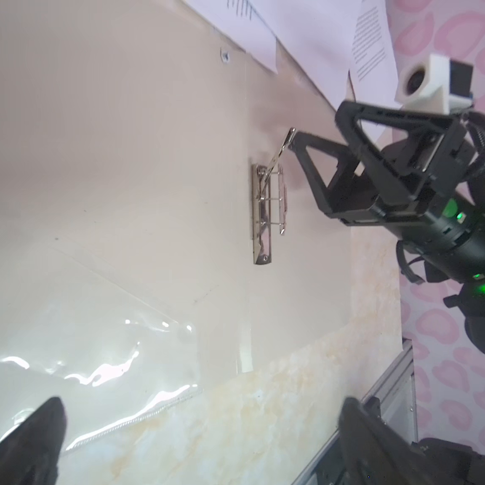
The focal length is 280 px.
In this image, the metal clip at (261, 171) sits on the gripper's right.
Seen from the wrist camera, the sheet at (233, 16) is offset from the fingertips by 4 centimetres to the right.
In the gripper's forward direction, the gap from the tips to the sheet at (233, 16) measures 29 centimetres.
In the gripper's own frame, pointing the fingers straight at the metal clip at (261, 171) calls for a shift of 7 centimetres to the right and 2 centimetres up.
